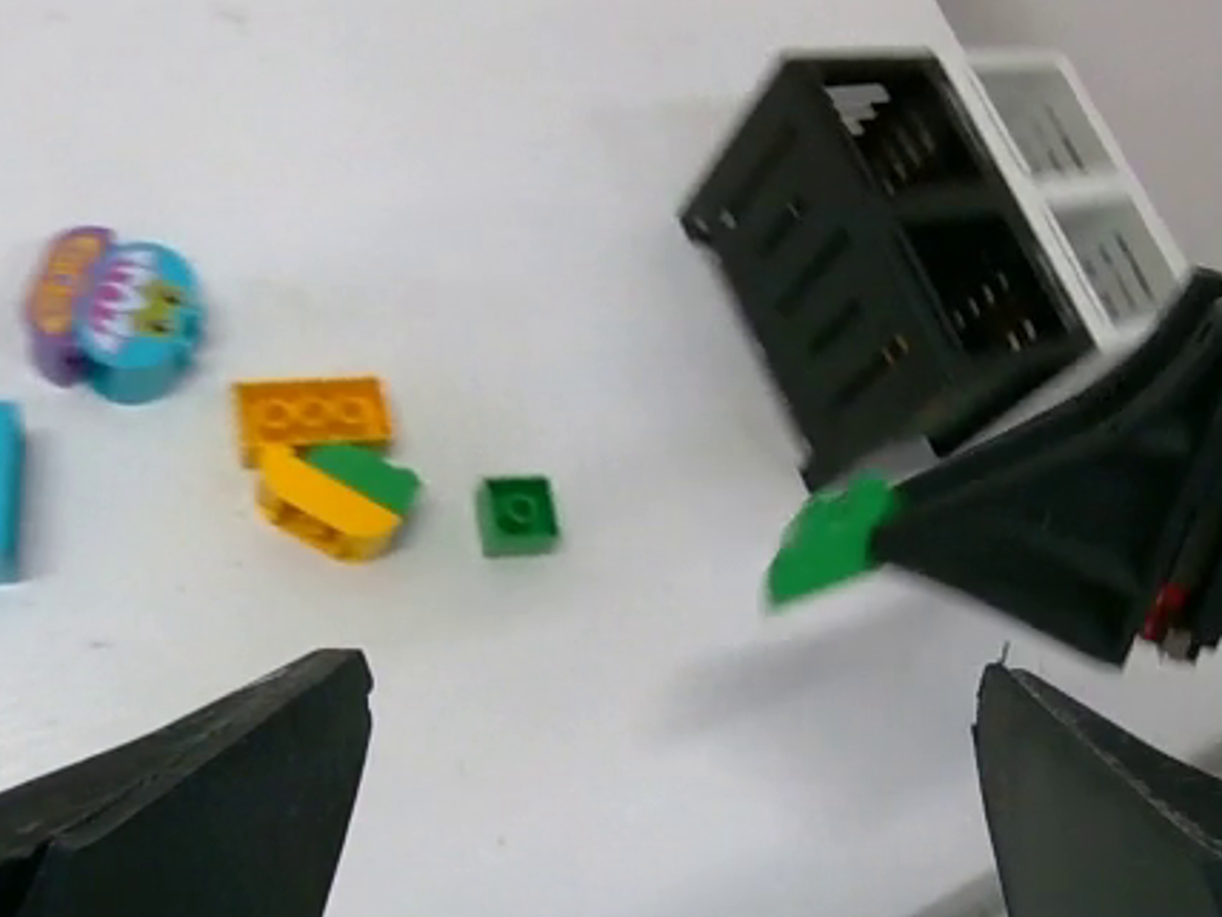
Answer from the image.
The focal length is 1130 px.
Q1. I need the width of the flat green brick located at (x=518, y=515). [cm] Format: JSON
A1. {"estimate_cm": 3.6}

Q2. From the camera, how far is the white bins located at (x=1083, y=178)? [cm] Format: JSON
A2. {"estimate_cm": 62.0}

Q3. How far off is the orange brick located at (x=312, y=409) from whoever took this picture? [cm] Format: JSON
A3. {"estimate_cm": 49.2}

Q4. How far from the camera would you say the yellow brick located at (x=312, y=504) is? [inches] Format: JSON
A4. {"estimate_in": 18.3}

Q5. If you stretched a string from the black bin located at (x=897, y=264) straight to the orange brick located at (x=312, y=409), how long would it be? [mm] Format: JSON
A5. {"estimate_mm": 274}

